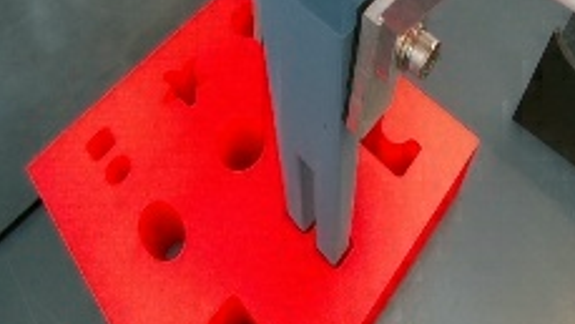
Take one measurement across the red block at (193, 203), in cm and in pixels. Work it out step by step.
Actual size ≈ 23.4 cm
Edges: (74, 125), (370, 320)
Size in pixels = sqrt((370 - 74)^2 + (320 - 125)^2) = 354 px
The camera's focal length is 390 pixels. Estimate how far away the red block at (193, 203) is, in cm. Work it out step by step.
Distance = focal length * actual size / size in pixels = 390 * 23.4 / 354 = 25.8 cm
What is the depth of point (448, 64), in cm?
35.8
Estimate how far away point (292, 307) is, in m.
0.225
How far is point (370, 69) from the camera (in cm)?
11.4
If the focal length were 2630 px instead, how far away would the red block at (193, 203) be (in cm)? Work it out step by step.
Distance = focal length * actual size / size in pixels = 2630 * 23.4 / 354 = 173.8 cm
